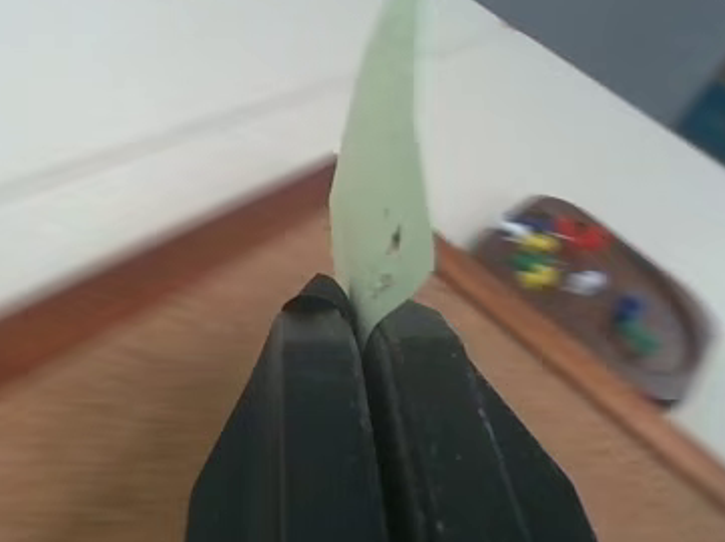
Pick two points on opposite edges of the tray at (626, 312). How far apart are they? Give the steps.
Actual size ≈ 8.6 cm
Edges: (504, 216), (698, 369)
Size in the image = √((698 − 504)² + (369 − 216)²) = 247 px
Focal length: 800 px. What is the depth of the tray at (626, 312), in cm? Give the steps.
Distance = focal length × actual size / size in the image = 800 × 8.6 / 247 = 27.9 cm
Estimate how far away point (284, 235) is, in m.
0.242
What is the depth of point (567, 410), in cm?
23.3
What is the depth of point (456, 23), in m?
0.475
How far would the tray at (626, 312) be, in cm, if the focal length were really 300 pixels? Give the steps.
Distance = focal length × actual size / size in the image = 300 × 8.6 / 247 = 10.4 cm
